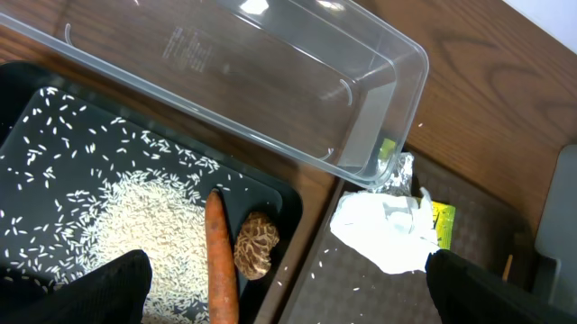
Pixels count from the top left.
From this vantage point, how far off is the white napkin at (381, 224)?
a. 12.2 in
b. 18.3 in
a. 12.2 in
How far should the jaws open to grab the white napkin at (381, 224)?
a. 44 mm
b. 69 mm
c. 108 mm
c. 108 mm
